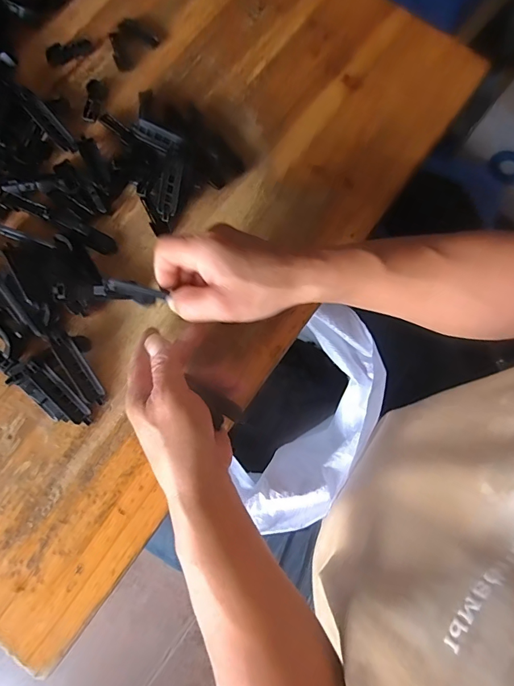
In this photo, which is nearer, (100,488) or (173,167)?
(100,488)

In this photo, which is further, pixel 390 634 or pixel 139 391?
pixel 139 391

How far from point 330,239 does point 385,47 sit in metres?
0.236

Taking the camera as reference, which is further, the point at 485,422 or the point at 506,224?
the point at 506,224

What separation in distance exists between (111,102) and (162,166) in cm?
11.9

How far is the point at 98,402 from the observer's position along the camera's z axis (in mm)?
376

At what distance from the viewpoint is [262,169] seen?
17.81 inches

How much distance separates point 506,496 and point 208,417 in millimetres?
198

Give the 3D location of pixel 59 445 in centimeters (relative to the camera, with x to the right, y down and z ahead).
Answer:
(-17.6, 9.2, 37.2)

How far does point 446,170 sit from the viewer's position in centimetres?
86.1

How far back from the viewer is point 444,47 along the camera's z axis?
1.505ft

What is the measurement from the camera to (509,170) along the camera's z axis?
0.809 metres

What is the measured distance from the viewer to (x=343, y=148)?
457 mm

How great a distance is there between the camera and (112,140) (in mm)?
444

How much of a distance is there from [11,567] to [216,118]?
0.478 meters

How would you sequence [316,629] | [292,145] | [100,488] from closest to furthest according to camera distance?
[316,629], [100,488], [292,145]

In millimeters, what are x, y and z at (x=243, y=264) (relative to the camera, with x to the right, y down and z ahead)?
(-10, -58, 309)

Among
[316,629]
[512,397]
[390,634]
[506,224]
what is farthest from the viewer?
[506,224]

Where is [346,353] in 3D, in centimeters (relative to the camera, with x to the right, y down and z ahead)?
(10.6, 1.2, 49.1)

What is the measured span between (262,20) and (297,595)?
0.602m

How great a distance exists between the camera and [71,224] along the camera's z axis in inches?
16.07

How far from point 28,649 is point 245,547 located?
0.658ft

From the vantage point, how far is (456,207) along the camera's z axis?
73.9 centimetres
